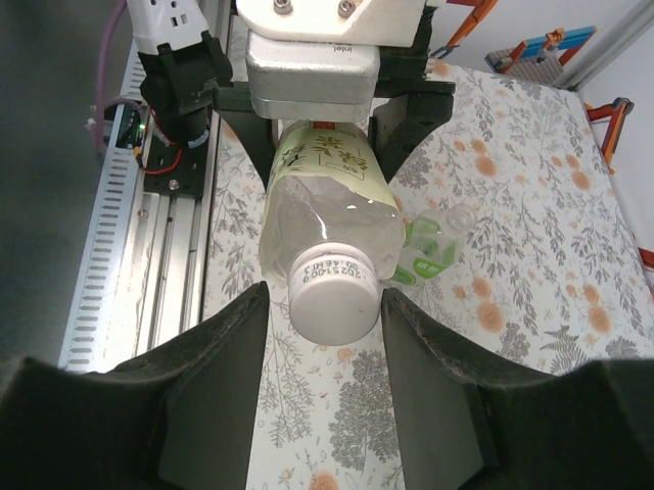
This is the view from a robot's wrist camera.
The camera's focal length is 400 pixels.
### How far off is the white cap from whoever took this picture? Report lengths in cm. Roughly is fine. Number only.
13

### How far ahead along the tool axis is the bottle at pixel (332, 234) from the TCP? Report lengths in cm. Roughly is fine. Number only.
2

